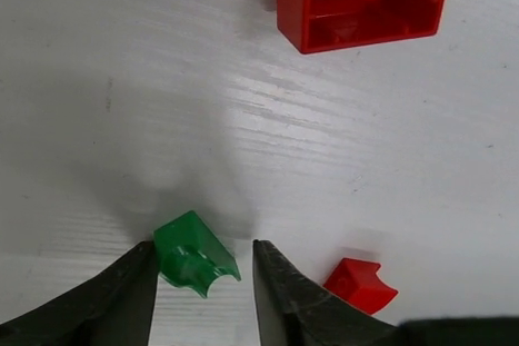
Looking at a transparency of this image from the side where it reads correctly, is the small red lego at (360, 284) to the right or left? right
Which side of the small green lego at (191, 254), left or right from the camera's view, is farther from the small red lego at (360, 284) for a hand to reach in? left
